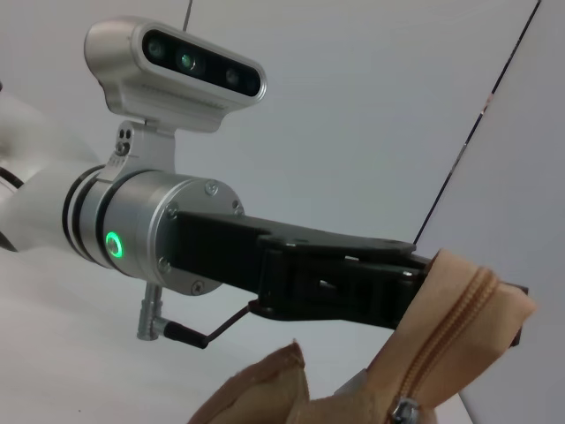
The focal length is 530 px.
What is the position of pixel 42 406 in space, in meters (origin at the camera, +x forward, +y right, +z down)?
(0.417, -0.190, 0.150)

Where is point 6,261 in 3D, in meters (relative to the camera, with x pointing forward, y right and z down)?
(0.550, -0.287, 0.048)

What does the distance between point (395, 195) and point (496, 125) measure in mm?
163

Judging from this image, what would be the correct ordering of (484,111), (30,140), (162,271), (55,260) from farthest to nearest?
1. (484,111)
2. (55,260)
3. (30,140)
4. (162,271)

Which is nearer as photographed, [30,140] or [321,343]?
[30,140]

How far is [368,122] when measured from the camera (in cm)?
71.8

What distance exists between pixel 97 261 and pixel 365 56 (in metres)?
0.494

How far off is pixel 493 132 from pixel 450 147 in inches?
2.26

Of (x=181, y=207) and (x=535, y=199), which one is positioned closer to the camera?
(x=181, y=207)

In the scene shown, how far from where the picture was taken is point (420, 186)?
77.0 centimetres

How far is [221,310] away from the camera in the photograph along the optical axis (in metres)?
0.599

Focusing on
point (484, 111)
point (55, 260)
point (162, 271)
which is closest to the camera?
point (162, 271)

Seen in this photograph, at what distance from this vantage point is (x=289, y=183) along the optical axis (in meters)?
0.752

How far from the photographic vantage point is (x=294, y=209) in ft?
2.533

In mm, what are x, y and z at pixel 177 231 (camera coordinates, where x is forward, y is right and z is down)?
(233, -49, 8)

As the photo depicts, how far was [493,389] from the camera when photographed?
610 mm

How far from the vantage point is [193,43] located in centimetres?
26.9

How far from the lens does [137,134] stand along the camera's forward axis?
0.280 m

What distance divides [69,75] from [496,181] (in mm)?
552

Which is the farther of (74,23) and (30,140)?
(74,23)

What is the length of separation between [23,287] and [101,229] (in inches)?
12.48

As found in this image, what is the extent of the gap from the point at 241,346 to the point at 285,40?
14.51 inches

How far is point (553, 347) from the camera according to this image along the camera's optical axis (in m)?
0.545
